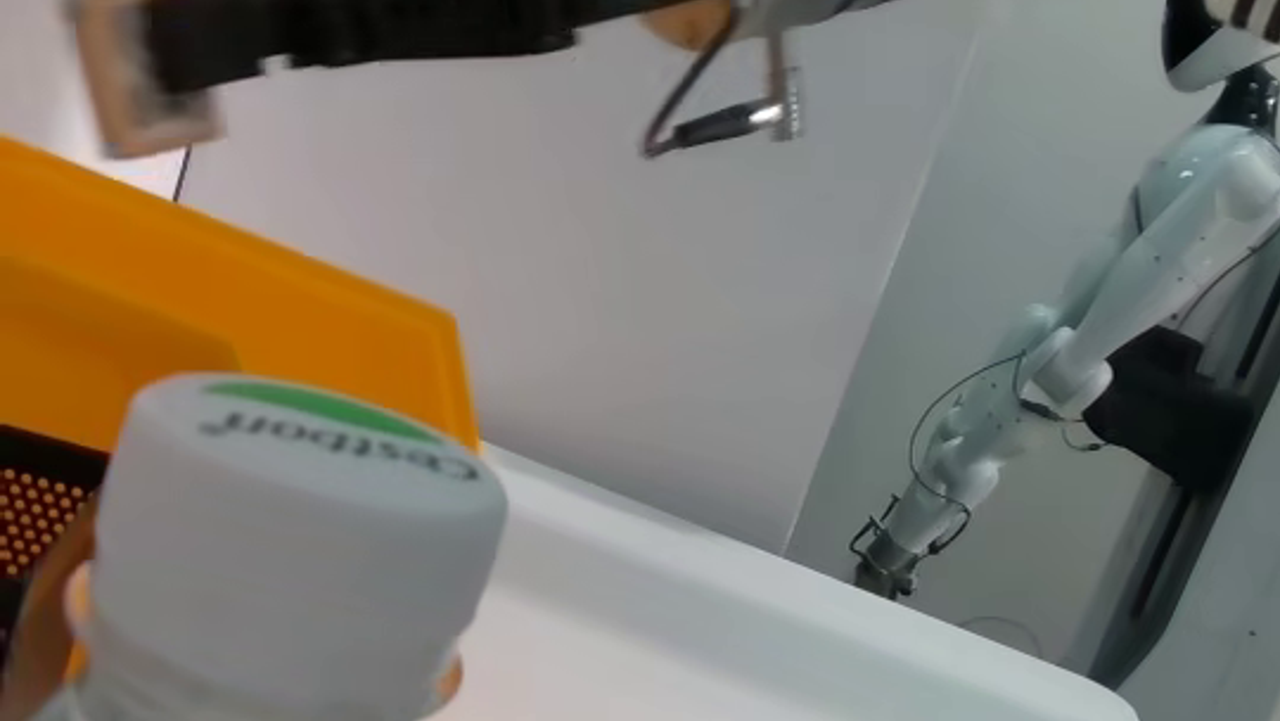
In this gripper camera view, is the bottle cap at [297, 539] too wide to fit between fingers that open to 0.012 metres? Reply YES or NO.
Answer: YES.
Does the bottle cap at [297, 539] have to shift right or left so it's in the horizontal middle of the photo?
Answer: Right.
